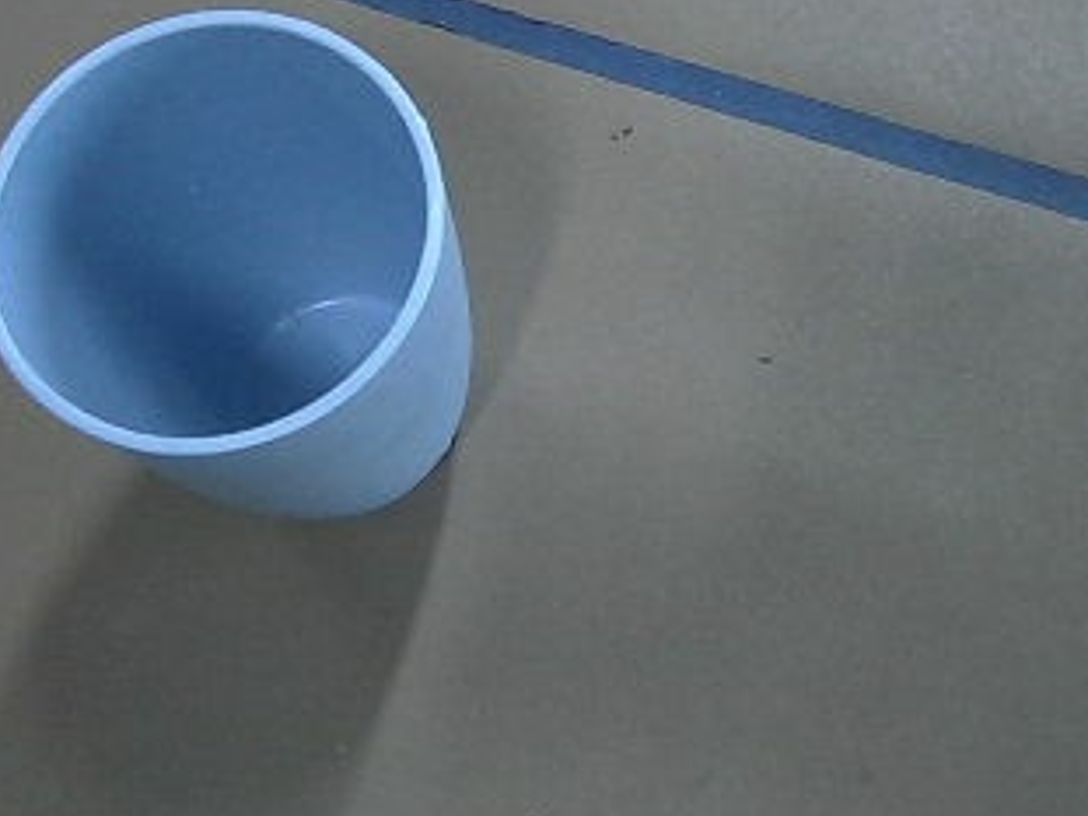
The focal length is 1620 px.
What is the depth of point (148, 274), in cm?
32.7
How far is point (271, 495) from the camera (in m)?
0.297
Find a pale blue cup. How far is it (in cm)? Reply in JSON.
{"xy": [218, 267], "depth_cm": 34.4}
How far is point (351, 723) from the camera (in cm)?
34.1
